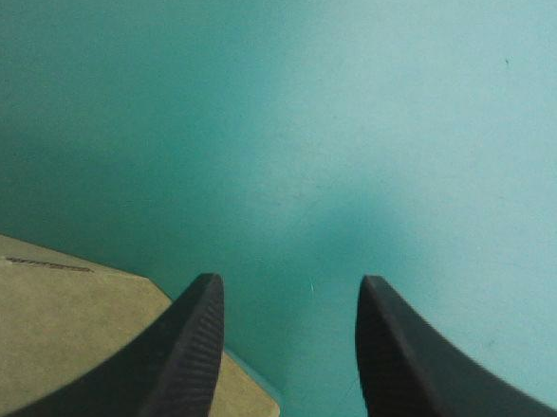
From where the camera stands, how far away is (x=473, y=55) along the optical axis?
0.23m

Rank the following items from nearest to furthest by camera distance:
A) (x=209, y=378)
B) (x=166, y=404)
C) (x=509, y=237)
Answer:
(x=166, y=404), (x=209, y=378), (x=509, y=237)

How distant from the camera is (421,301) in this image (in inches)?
9.72

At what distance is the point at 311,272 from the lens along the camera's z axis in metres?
0.26

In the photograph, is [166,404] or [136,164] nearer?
[166,404]

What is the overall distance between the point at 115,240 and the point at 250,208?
81 mm

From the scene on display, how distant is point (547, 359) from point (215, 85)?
22.3 cm

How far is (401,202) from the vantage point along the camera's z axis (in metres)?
0.24

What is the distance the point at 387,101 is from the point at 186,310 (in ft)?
0.59

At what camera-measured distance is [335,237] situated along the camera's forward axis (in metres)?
0.25

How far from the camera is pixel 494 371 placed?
9.59 inches

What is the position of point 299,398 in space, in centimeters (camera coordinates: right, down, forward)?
(1.1, 10.3, 26.1)

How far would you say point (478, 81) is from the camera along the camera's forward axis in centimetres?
23.4

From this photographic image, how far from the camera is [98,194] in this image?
0.27m

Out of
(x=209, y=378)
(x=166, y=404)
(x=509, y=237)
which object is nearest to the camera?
(x=166, y=404)

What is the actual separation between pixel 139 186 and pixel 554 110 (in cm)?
22.1

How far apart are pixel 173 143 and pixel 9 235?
0.377 ft

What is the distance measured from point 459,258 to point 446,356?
17.1 centimetres

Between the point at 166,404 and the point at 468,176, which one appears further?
the point at 468,176

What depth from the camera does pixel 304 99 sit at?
250 mm

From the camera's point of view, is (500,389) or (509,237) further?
(509,237)

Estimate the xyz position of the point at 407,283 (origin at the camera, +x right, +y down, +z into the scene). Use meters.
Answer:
(0.068, 0.039, 0.247)

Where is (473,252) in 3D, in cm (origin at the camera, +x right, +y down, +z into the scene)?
(10.0, 2.2, 24.1)
